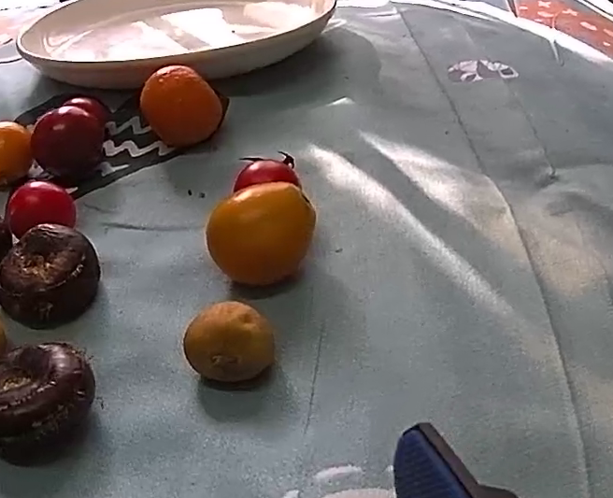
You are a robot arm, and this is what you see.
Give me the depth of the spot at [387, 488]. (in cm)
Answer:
14.8
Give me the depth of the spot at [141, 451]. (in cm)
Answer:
16.1
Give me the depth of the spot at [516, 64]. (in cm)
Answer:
38.0
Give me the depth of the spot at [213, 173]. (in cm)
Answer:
29.2
